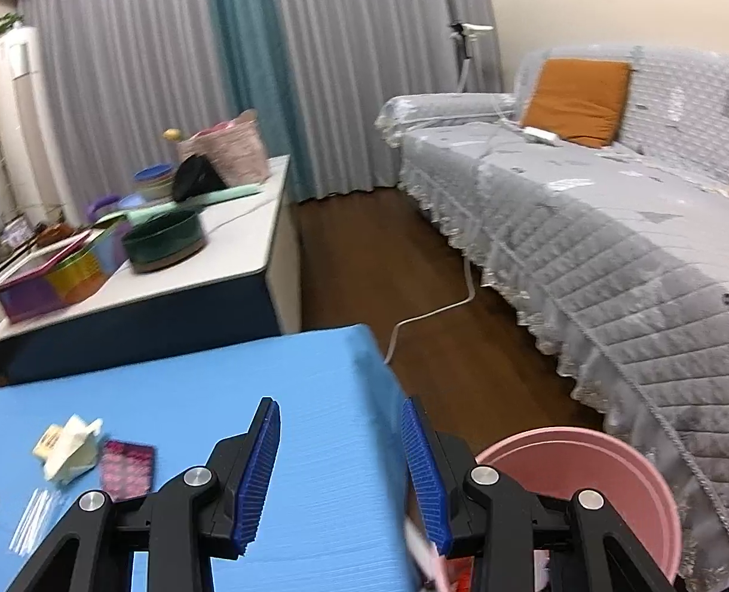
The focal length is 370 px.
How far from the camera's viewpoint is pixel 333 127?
81.60 inches

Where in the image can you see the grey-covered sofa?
(639, 262)

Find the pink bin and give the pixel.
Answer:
(603, 463)

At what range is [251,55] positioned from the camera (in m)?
1.72

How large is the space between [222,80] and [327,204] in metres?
1.02

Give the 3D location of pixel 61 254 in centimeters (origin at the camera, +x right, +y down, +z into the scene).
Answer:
(-46.3, -7.3, 42.1)

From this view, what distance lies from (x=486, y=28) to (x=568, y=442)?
2191 mm

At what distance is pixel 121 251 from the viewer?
1.861 feet

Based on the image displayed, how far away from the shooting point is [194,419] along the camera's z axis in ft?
1.19

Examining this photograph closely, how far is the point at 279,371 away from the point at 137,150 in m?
2.21

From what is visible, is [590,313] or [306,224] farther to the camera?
[306,224]

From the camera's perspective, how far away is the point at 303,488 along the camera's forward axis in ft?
0.93

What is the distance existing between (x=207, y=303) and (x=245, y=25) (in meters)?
2.02

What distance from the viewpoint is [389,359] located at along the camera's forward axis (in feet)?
2.96

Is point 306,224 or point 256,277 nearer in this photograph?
point 256,277

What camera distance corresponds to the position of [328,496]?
275 millimetres

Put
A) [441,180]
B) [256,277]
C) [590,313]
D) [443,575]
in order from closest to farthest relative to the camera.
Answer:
[443,575]
[256,277]
[590,313]
[441,180]

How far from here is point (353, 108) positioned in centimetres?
201.8

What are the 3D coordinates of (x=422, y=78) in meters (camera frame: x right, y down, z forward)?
(0.380, -1.369, 2.002)
